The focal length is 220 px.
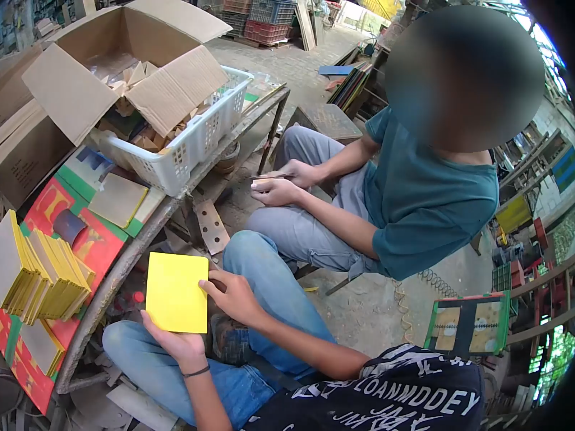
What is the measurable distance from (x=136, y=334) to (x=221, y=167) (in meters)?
0.679

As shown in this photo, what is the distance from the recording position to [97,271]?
32.6 centimetres

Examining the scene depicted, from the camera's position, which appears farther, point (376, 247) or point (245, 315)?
point (376, 247)

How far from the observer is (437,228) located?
0.350 meters

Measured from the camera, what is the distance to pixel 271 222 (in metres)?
0.525

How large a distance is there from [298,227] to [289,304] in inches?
7.43

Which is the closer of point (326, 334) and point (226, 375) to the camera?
point (226, 375)

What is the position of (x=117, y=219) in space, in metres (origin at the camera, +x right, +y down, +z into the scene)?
(-0.374, 0.006, 0.383)

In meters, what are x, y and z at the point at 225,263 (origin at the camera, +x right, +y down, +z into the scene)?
(-0.129, 0.102, 0.445)

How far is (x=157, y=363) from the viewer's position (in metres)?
0.288

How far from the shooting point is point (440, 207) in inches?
13.81

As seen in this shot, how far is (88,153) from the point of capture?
427mm

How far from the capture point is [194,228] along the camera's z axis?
639mm

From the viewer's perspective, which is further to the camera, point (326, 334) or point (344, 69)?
point (344, 69)

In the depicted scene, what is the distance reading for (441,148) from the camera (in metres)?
0.357

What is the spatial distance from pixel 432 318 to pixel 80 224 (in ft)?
6.277

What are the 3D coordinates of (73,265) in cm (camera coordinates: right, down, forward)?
(-41.8, 9.7, 27.4)

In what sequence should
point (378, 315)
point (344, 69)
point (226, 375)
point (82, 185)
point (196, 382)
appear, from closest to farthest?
point (196, 382) → point (226, 375) → point (82, 185) → point (378, 315) → point (344, 69)

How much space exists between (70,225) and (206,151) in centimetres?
40.1

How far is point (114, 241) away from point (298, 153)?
63.5 centimetres

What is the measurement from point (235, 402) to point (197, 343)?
158 millimetres

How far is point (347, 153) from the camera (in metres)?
0.636

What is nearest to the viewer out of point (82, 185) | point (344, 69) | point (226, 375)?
point (226, 375)
